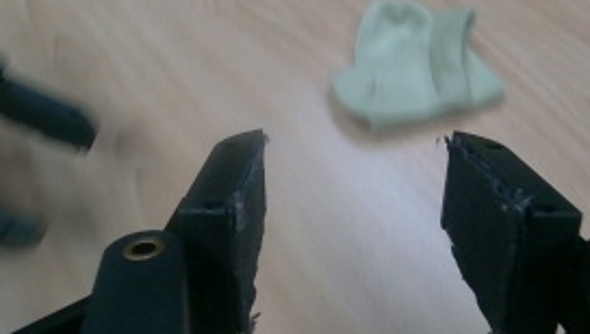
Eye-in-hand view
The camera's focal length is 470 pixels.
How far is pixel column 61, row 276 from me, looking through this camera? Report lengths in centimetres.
22.1
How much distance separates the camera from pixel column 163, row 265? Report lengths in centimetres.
6.8
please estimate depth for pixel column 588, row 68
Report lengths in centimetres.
26.9
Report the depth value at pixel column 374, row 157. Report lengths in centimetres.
24.6
